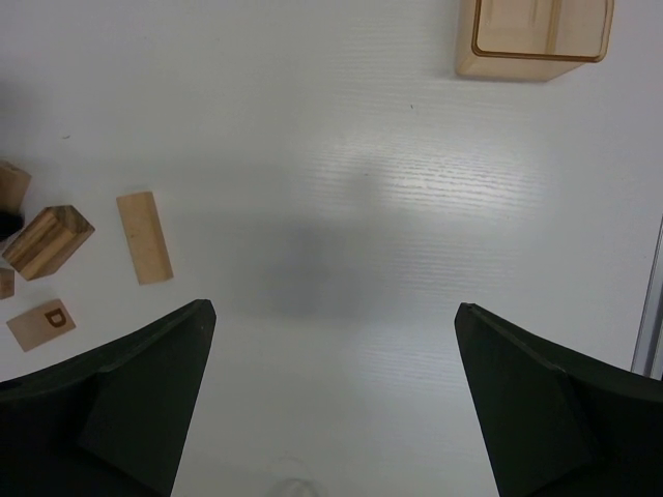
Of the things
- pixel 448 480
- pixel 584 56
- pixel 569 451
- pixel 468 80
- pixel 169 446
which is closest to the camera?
pixel 569 451

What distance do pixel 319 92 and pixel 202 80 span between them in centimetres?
9.4

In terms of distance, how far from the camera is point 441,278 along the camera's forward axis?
33.6cm

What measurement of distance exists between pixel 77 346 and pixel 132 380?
0.341 meters

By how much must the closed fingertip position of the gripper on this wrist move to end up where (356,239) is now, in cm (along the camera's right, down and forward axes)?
(1.7, -3.3, 18.6)

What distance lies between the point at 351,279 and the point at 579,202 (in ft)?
0.625

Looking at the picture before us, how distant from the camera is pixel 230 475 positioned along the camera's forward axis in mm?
380

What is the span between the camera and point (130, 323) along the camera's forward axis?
0.360 m

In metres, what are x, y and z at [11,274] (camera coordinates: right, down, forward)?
(-0.290, 0.019, 0.357)

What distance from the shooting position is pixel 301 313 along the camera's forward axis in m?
0.348

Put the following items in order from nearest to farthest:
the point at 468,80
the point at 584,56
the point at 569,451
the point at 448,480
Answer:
the point at 569,451 → the point at 584,56 → the point at 468,80 → the point at 448,480

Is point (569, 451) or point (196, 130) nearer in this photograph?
point (569, 451)

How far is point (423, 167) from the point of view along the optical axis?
1.055 ft

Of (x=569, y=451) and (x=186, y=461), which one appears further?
(x=186, y=461)

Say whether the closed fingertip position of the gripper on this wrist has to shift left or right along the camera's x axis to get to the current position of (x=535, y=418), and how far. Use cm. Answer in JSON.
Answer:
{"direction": "right", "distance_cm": 4.7}

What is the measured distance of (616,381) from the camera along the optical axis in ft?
0.253

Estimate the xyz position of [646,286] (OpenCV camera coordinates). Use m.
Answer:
(0.249, 0.027, 0.326)

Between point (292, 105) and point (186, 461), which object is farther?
point (186, 461)

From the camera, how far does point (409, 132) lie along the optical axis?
1.042 ft

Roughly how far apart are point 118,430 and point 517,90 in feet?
1.081

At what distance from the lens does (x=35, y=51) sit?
32.5cm

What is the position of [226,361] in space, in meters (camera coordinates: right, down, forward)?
(-0.100, 0.096, 0.360)

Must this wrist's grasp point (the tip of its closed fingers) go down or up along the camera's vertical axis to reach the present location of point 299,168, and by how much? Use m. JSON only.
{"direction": "up", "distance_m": 0.090}

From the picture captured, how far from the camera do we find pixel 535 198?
12.60 inches

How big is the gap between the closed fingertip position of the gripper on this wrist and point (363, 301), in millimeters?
196

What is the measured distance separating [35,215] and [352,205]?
0.274 meters

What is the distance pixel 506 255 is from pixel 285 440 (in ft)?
0.832
